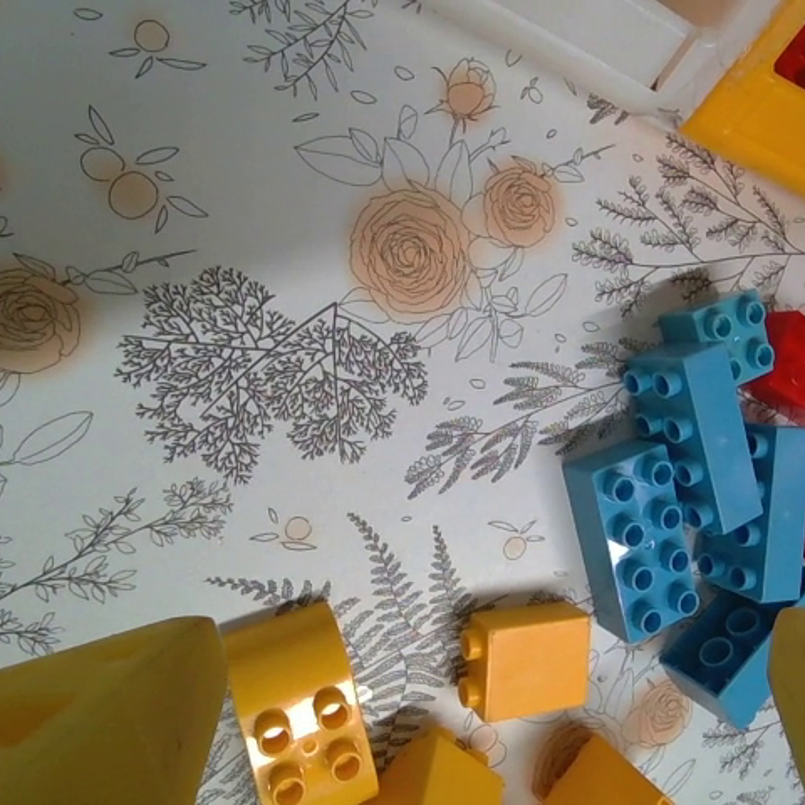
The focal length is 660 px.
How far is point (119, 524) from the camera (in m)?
0.175
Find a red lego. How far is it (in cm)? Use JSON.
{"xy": [800, 386], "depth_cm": 24.9}
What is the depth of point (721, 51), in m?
0.188
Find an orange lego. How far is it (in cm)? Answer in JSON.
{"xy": [524, 653], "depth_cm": 21.0}
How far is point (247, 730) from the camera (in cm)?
17.4
